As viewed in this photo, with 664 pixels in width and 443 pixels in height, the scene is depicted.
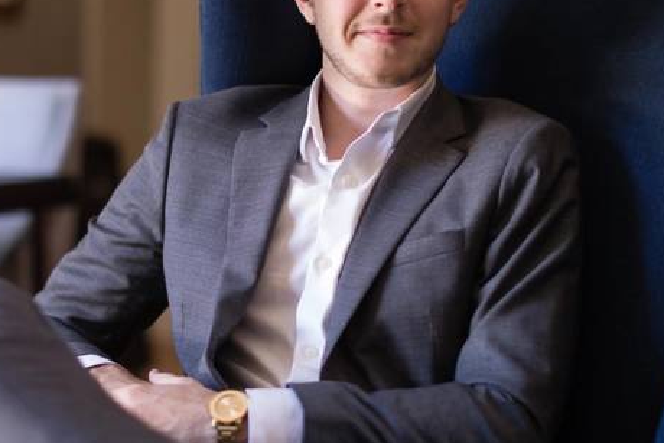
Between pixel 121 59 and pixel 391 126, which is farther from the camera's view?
pixel 121 59

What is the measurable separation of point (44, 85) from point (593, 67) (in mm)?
2018

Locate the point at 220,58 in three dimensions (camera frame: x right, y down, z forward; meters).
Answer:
(-0.14, -0.20, 2.05)

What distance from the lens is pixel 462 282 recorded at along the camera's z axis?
67.5 inches

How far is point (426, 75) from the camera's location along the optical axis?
185 cm

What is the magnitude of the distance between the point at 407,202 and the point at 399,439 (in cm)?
27

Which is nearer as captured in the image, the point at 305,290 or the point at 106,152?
the point at 305,290

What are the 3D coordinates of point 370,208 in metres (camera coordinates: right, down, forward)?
(0.04, -0.01, 1.76)

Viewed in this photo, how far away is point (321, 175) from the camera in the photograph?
6.12ft

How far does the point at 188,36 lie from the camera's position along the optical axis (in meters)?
5.72

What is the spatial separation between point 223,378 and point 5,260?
6.25 ft

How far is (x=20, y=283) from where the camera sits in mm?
3652

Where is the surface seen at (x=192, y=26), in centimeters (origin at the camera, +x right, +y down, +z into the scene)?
(-47, -66, 567)

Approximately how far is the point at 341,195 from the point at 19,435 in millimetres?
568

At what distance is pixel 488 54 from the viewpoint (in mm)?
1979

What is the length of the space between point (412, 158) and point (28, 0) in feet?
11.3

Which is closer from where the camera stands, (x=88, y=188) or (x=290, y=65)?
(x=290, y=65)

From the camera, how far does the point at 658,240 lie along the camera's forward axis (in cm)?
177

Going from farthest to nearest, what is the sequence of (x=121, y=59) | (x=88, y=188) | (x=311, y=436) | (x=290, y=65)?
(x=121, y=59)
(x=88, y=188)
(x=290, y=65)
(x=311, y=436)

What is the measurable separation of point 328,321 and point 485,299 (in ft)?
0.54

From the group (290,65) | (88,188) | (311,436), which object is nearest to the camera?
(311,436)

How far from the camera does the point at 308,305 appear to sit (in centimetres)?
179

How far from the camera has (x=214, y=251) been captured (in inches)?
72.0
